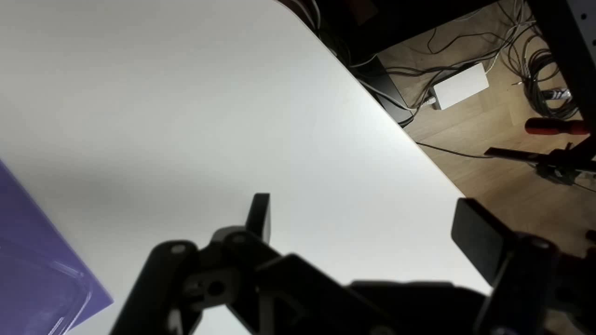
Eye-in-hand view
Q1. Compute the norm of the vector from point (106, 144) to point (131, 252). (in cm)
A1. roughly 11 centimeters

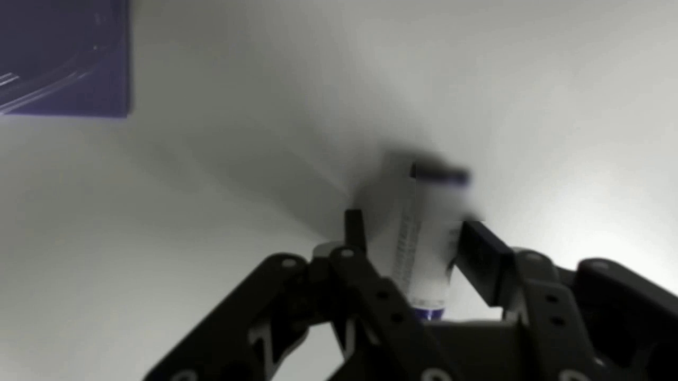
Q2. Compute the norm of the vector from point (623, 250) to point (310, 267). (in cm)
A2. roughly 14 centimeters

